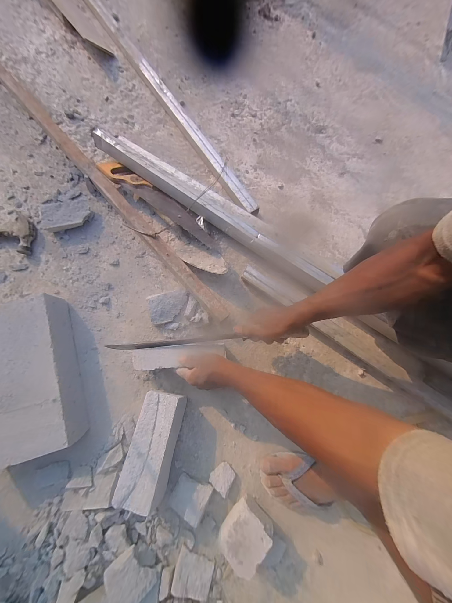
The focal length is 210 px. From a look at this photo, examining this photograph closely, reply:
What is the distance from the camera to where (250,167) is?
644 millimetres

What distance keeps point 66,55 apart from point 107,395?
117.6 centimetres

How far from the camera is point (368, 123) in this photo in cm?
68.3

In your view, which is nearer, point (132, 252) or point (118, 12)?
point (132, 252)

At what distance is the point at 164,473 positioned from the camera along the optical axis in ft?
1.470

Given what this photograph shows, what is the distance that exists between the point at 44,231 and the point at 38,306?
249mm

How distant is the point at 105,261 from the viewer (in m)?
0.564

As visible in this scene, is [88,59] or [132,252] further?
[88,59]

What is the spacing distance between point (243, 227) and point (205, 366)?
0.365m

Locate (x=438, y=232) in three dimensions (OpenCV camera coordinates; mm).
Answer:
(244, -80, 236)

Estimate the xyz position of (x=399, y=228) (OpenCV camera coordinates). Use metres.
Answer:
(0.270, -0.113, 0.318)

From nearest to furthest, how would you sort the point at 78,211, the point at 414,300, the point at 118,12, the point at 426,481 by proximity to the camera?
the point at 426,481 < the point at 414,300 < the point at 78,211 < the point at 118,12

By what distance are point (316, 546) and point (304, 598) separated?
3.55 inches

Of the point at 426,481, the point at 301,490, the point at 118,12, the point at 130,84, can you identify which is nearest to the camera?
the point at 426,481

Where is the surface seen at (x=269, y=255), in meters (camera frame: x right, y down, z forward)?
(0.115, -0.123, 0.545)

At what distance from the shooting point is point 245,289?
559 millimetres

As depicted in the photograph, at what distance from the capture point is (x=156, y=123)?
68.0 centimetres

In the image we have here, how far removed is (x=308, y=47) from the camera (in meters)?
0.755

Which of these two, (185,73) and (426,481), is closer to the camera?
(426,481)

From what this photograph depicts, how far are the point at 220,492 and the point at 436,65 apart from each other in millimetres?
1518

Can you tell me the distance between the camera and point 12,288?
543 millimetres

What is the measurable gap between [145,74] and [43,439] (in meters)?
1.063

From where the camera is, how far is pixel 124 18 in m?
0.805
